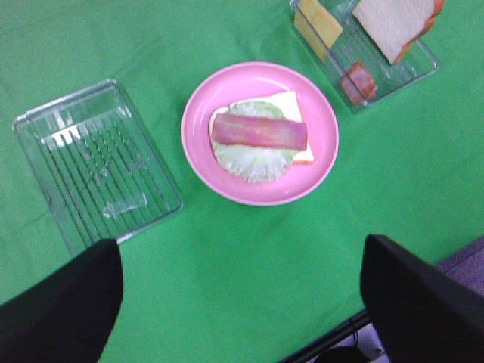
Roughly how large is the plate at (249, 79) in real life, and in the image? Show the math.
Actual size ≈ 21.1 cm
Opposite edges: (181, 133), (338, 133)
Apparent size = 338 − 181 = 157 px
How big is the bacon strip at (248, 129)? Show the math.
Actual size ≈ 12.5 cm
Opposite edges: (214, 127), (306, 134)
Apparent size = √((306 − 214)² + (134 − 127)²) = 92 px
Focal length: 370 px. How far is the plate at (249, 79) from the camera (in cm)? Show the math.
Distance from the camera = focal length × actual size ÷ apparent size = 370 × 21.1 ÷ 157 = 49.7 cm
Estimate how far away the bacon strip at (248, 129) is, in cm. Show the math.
Distance from the camera = focal length × actual size ÷ apparent size = 370 × 12.5 ÷ 92 = 50.3 cm
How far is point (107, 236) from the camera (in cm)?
47.0
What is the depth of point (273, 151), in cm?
49.5
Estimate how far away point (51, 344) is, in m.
0.08
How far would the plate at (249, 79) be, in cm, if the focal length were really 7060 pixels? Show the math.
Distance from the camera = focal length × actual size ÷ apparent size = 7060 × 21.1 ÷ 157 = 948.8 cm
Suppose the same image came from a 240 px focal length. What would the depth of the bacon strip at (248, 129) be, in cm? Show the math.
Distance from the camera = focal length × actual size ÷ apparent size = 240 × 12.5 ÷ 92 = 32.6 cm
